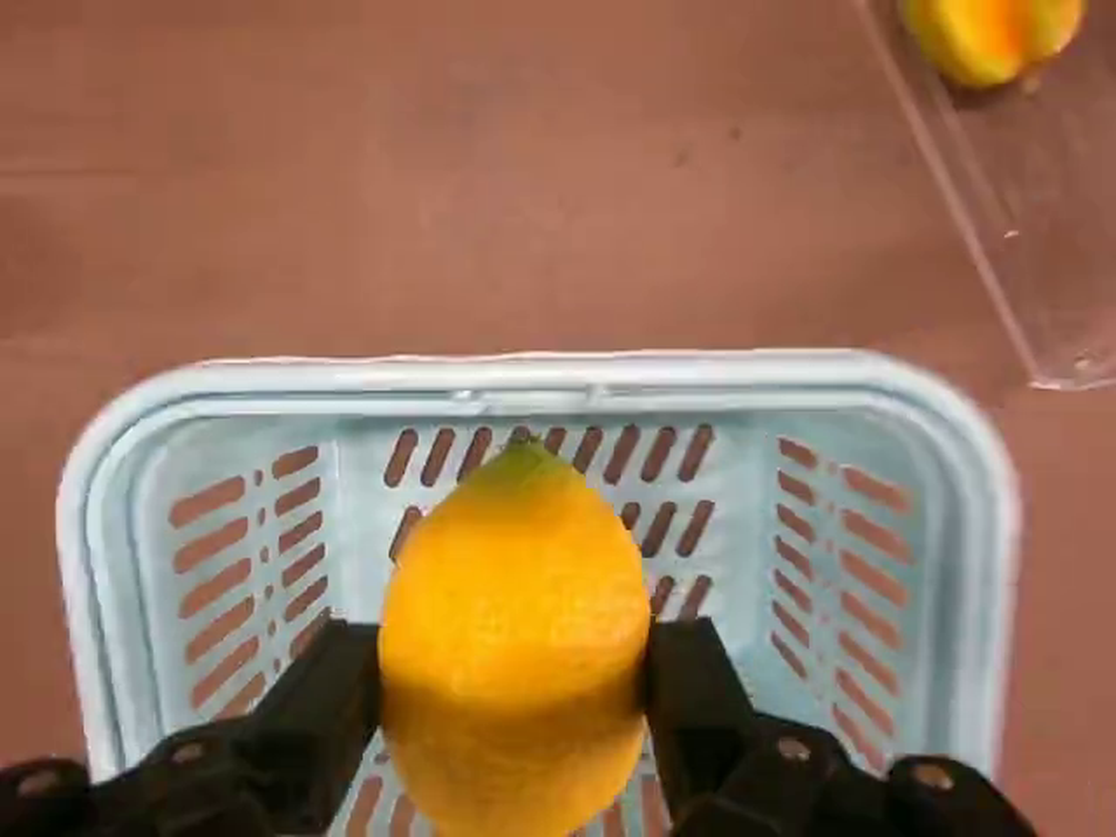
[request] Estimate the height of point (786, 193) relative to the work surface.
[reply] 0.0 cm.
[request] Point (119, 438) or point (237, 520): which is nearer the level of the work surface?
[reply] Point (237, 520).
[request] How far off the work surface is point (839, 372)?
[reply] 17.8 cm.
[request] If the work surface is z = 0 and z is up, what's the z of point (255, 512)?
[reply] 9.0 cm.
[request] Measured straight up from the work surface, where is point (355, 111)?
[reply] 0.0 cm.
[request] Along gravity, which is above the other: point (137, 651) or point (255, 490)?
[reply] Point (137, 651).
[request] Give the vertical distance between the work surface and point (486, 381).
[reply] 17.5 cm.
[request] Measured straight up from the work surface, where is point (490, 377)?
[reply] 17.5 cm.
